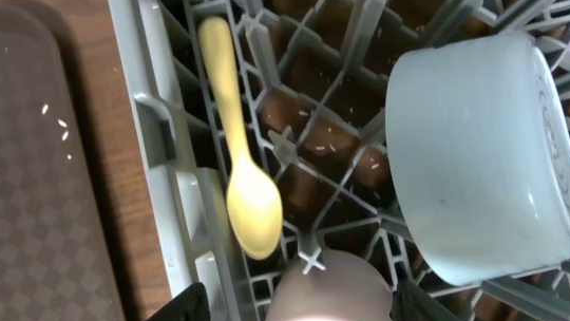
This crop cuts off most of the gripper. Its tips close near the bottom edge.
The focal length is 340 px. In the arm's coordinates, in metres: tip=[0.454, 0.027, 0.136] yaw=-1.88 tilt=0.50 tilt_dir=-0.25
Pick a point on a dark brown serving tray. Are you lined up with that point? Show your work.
Dark brown serving tray: pixel (42, 318)
Going straight down, the gripper lands at: (297, 274)
Error right in the picture ≈ -0.182 m
Error up in the picture ≈ -0.051 m
Picture right, in the arm's axes = (cos(yaw), sin(yaw)) = (cos(-1.88), sin(-1.88)) = (-0.304, -0.953)
Picture up, in the arm's axes = (-sin(yaw), cos(yaw)) = (0.953, -0.304)
Move = error right × picture right + error up × picture up = -0.182 × (-0.304, -0.953) + (-0.051) × (0.953, -0.304) = (0.007, 0.189) m
Target = tip + move = (0.454, 0.027) + (0.007, 0.189) = (0.461, 0.216) m
Distance to move = √(0.007² + 0.189²) = 0.189 m
Lined up (within 0.02 m)? 0.189 ≥ 0.02, so no
